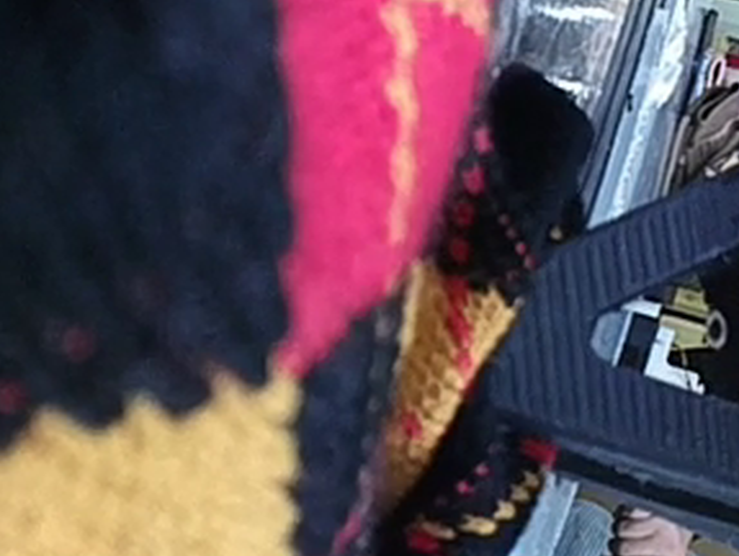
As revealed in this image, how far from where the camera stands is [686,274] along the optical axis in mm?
102

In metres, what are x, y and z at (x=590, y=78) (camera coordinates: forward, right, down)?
(0.202, 0.053, -0.047)

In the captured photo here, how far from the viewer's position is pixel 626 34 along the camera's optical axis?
0.242 metres

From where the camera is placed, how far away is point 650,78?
32.7 cm

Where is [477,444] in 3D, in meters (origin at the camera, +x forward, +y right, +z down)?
(0.094, 0.012, 0.018)

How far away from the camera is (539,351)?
0.322 feet

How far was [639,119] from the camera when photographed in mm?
333

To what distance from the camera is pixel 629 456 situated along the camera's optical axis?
9.5 centimetres

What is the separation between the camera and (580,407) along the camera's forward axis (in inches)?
3.78

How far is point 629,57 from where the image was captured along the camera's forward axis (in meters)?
0.260

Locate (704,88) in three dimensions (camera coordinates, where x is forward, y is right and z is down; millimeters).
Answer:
(673, 272, -152)

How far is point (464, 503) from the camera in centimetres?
9.3
